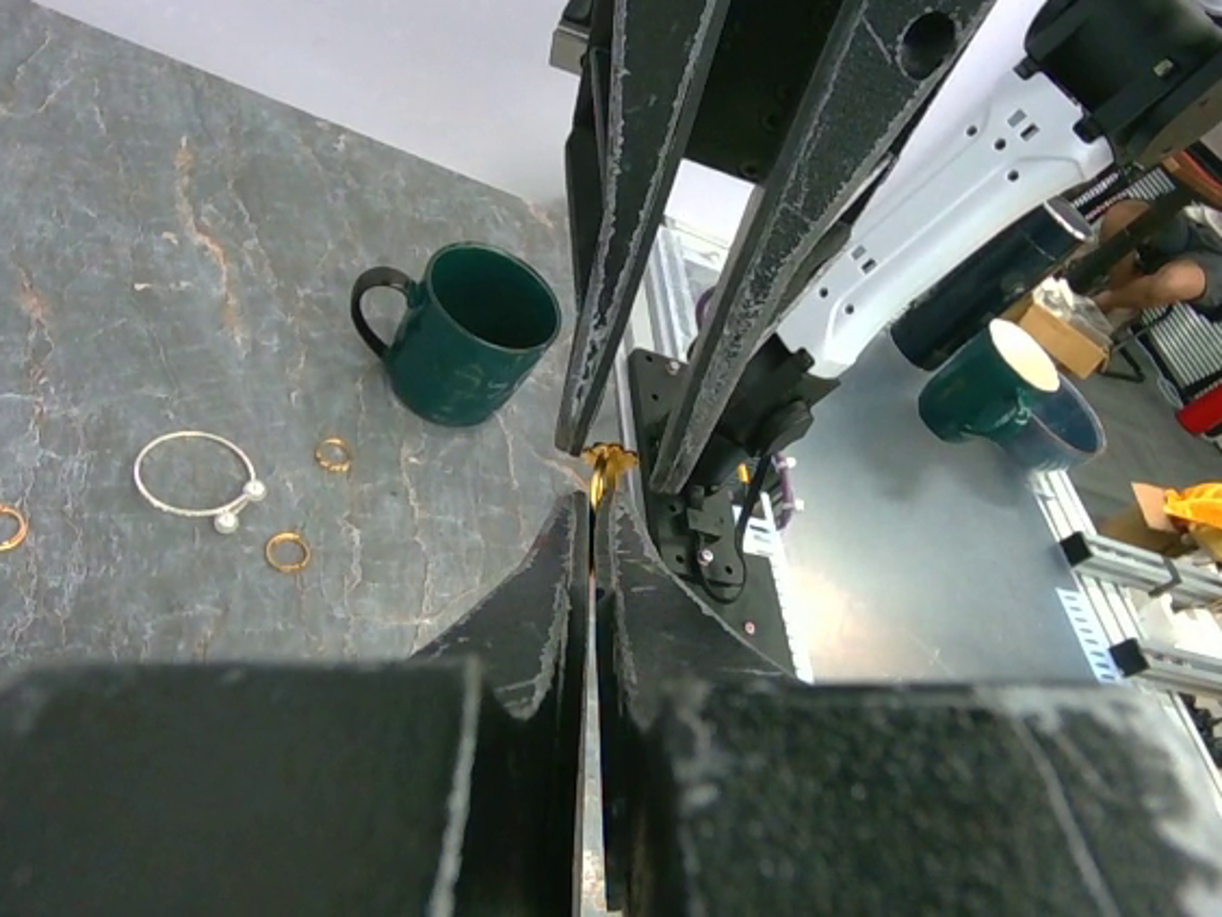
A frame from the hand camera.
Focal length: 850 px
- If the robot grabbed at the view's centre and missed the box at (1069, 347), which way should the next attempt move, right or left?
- Right
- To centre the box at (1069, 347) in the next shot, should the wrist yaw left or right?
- Right
